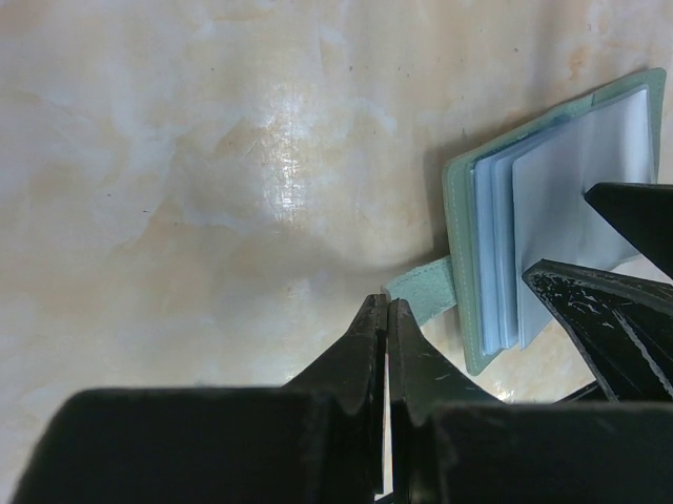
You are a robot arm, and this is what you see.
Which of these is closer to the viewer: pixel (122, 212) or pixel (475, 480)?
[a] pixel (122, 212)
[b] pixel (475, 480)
[b]
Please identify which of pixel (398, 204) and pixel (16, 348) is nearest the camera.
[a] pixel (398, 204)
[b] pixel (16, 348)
[b]
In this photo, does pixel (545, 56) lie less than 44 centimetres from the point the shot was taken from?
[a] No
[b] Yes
[b]
